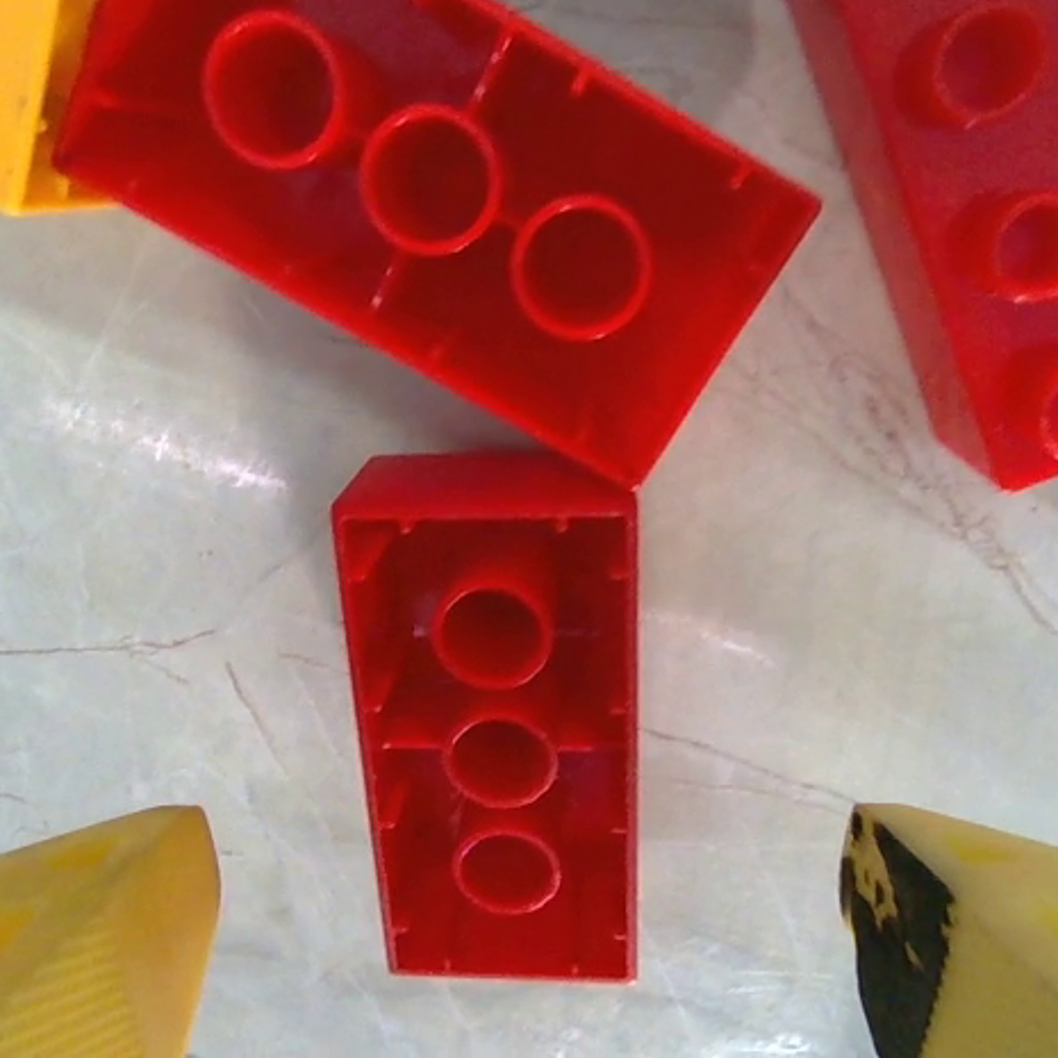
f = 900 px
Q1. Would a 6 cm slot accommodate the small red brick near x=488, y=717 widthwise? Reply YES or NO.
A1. YES

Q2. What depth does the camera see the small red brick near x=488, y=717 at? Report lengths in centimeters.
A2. 10.2 cm

